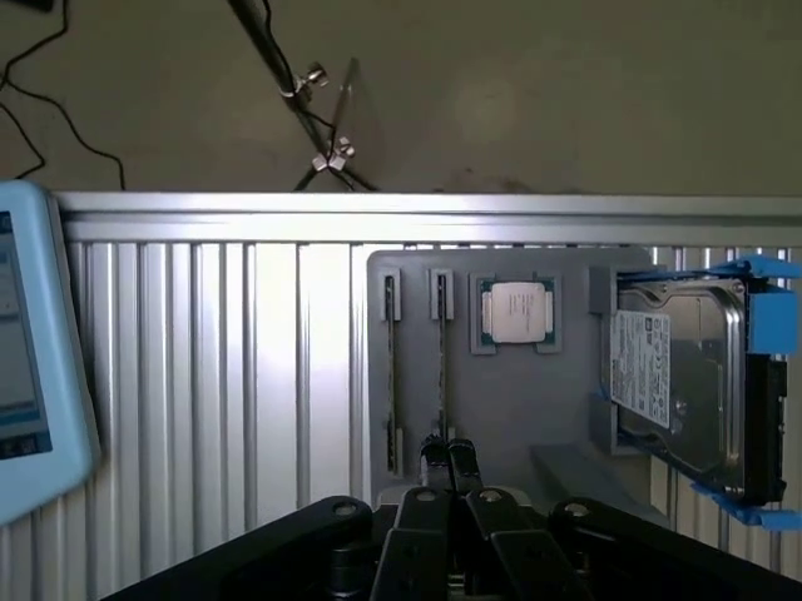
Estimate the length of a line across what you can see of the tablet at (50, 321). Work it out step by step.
Physical span ≈ 20.4 cm
Opposite edges: (50, 195), (50, 501)
Span in pixels = 501 - 195 = 306 px
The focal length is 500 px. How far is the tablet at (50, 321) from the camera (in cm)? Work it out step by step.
Distance from the camera = focal length × physical span / span in pixels = 500 × 20.4 / 306 = 33.3 cm
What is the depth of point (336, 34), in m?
1.218
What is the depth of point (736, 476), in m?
0.214
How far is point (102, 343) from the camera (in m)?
0.360
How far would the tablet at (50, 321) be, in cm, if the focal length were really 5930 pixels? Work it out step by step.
Distance from the camera = focal length × physical span / span in pixels = 5930 × 20.4 / 306 = 395.3 cm
